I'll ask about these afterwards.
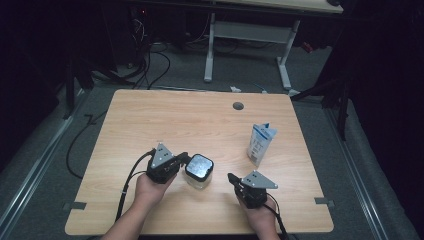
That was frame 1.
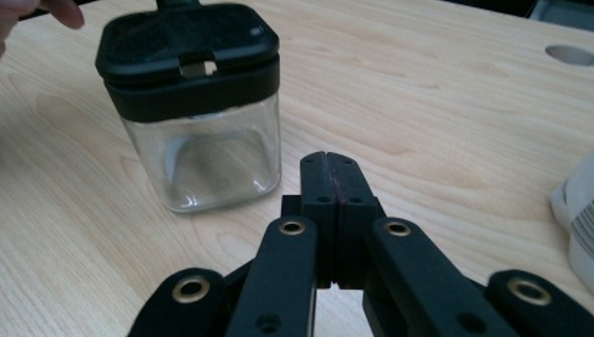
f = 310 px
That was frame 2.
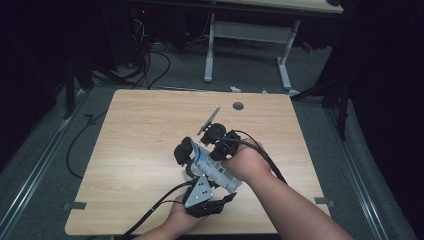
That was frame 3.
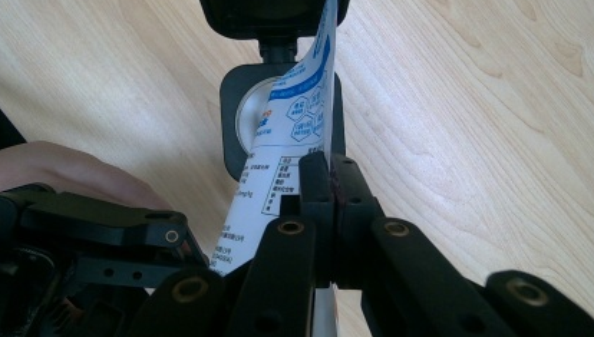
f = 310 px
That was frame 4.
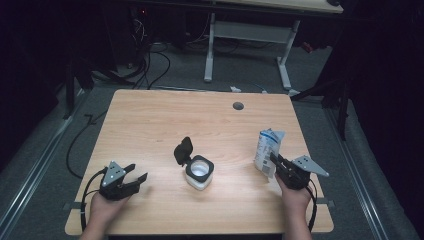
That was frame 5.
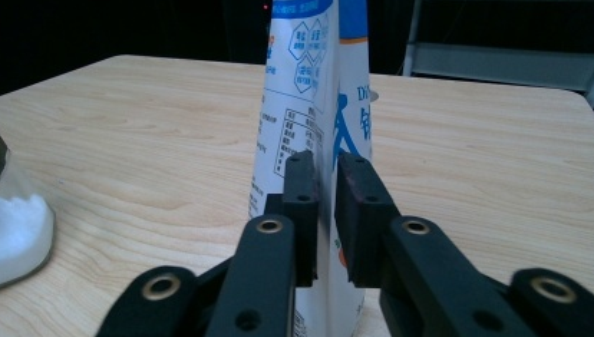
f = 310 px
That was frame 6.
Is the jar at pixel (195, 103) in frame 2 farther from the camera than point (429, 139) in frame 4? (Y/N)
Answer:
N
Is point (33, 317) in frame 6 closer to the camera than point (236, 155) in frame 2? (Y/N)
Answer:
N
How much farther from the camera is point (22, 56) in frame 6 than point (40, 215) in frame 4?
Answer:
83.3 cm
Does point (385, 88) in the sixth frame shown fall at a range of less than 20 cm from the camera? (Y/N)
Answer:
N
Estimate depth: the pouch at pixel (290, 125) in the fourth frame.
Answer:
roughly 14.9 cm
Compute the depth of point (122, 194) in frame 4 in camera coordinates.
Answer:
roughly 17.1 cm
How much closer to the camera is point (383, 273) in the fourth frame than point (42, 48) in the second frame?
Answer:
26.5 cm
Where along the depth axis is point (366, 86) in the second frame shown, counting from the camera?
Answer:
roughly 27.6 cm
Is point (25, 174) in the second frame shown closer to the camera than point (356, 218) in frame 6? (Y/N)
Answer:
N
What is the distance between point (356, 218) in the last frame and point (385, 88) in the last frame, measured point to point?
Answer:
roughly 37.5 cm
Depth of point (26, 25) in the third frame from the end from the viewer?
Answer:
roughly 25.9 cm
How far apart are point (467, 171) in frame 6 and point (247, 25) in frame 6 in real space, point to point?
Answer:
roughly 142.5 cm
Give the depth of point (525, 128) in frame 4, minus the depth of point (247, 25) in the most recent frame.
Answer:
-117.9 cm
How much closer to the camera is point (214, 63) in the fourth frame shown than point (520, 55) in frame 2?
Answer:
5.4 cm
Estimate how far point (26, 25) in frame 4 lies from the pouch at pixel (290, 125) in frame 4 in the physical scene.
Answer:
roughly 26.5 cm
